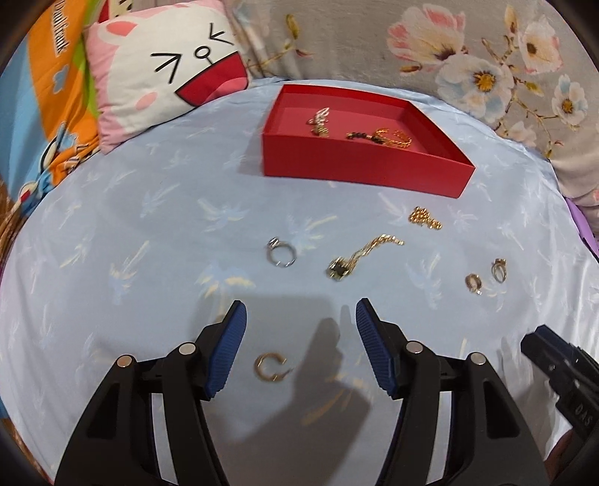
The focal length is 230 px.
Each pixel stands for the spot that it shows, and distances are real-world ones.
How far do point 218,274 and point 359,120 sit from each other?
346 millimetres

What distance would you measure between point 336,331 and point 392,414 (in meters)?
0.067

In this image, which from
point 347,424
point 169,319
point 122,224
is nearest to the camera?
point 347,424

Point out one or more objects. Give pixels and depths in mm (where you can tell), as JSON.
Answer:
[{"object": "red tray", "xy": [358, 163], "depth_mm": 215}, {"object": "pillow", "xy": [160, 67], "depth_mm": 266}, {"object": "hoop earring", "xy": [268, 366]}, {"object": "bed", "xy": [149, 231], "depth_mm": 176}]

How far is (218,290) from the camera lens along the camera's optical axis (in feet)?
0.486

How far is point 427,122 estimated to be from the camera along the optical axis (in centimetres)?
29.4

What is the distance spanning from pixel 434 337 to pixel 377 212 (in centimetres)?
12.3

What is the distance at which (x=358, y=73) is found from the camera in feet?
1.429

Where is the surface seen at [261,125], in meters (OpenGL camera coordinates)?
(-0.058, 0.179, -0.316)

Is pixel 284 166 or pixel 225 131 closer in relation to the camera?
pixel 284 166

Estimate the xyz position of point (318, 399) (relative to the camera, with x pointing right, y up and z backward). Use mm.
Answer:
(11, -88, -109)

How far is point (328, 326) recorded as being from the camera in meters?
0.138

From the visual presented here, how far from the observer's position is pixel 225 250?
0.170 meters

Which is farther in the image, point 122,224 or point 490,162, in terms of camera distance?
point 490,162

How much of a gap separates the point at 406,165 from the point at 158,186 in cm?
26.7

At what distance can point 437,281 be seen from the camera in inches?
6.35

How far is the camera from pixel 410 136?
0.339 metres

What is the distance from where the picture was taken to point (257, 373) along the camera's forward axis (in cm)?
11.6
